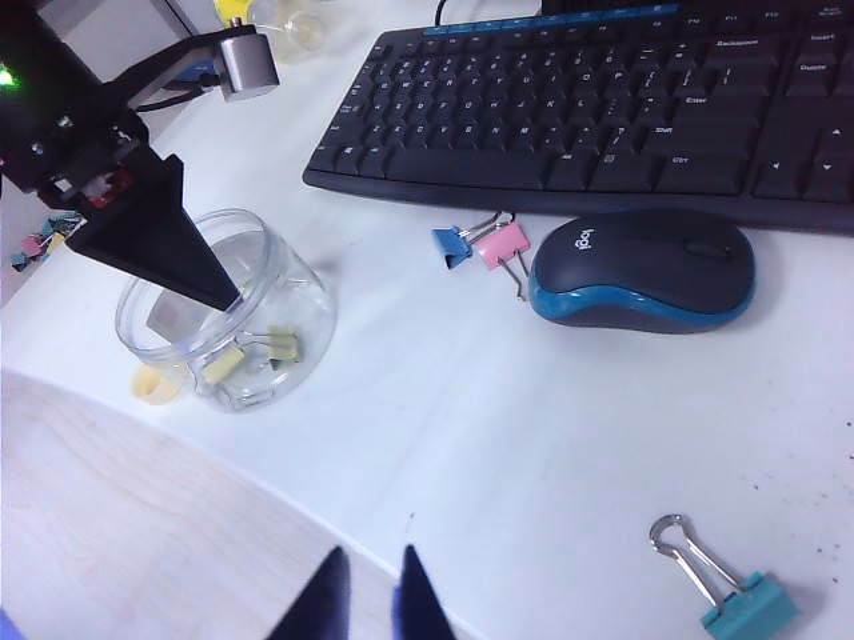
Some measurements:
<question>To reach the teal clip at x=754, y=611, how far do I go left or right, up or down, forward or back? Measure in centimeters.</question>
<answer>right 10.8 cm, down 9.7 cm, forward 5.5 cm</answer>
<question>What's the along-axis gap between the gripper tips and the mouse at x=643, y=270? Measure in centimeters.</question>
<answer>17.0 cm</answer>
<question>Need to know: does aligning with the pink clip at x=481, y=246 require a leftward move of the jaws?</question>
<answer>no</answer>
<question>How far must I push the gripper forward so the fingertips line up with the pink clip at x=481, y=246? Measure in centimeters.</question>
<answer>25.0 cm</answer>
<question>how far to the keyboard at x=587, y=100 from the fingertips
Measure in centimeters.</question>
<answer>30.8 cm</answer>
<question>Does the mouse at x=643, y=270 lie on the left-hand or right-hand side of the gripper?</question>
<answer>right</answer>
